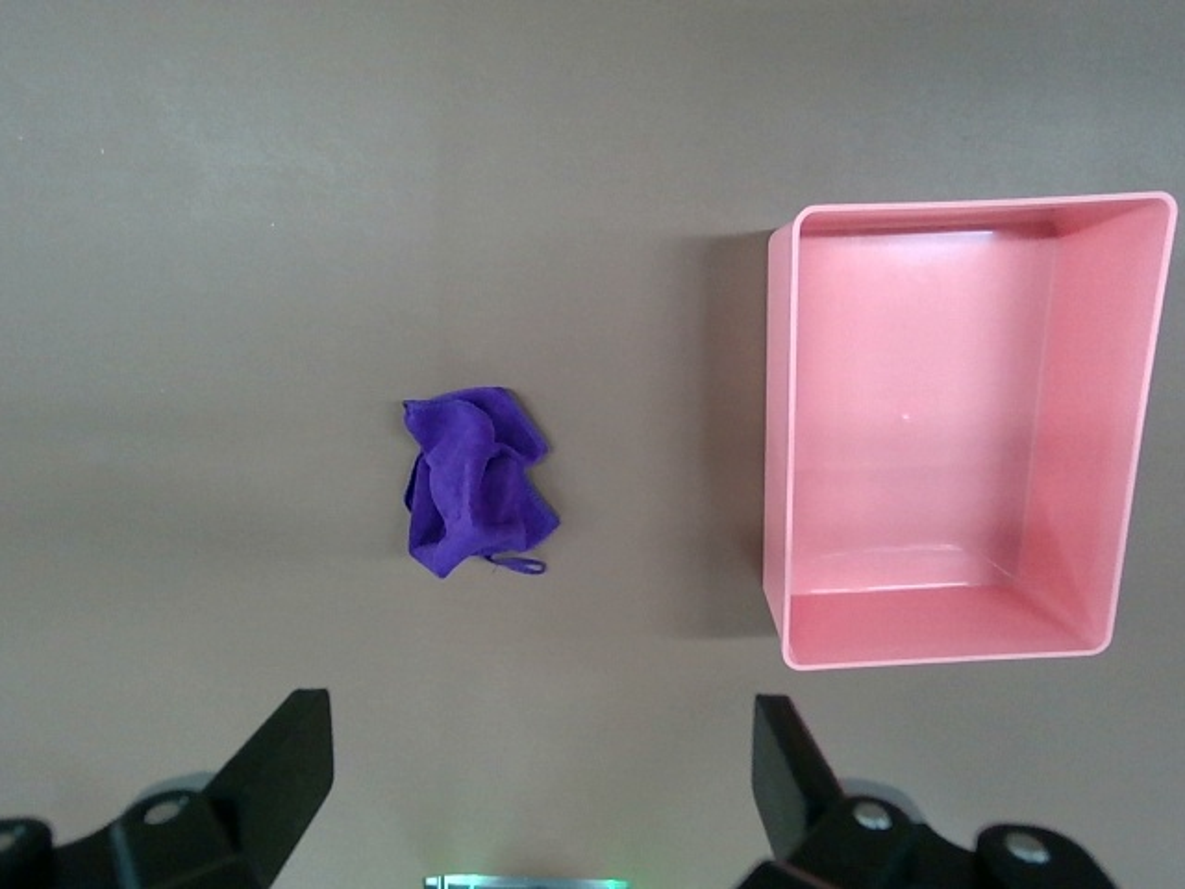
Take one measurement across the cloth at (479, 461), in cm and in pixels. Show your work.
Actual size ≈ 13.3 cm
Endpoints: (476, 387), (483, 558)
Size in the image = √((483 - 476)² + (558 - 387)²) = 171 px
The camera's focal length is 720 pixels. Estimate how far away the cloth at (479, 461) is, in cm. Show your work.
Distance from the camera = focal length · actual size / size in the image = 720 · 13.3 / 171 = 56.0 cm
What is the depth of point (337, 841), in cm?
66.9
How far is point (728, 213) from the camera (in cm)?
53.5
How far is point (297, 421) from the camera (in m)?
0.570
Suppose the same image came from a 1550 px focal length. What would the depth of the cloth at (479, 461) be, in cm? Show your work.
Distance from the camera = focal length · actual size / size in the image = 1550 · 13.3 / 171 = 120.6 cm
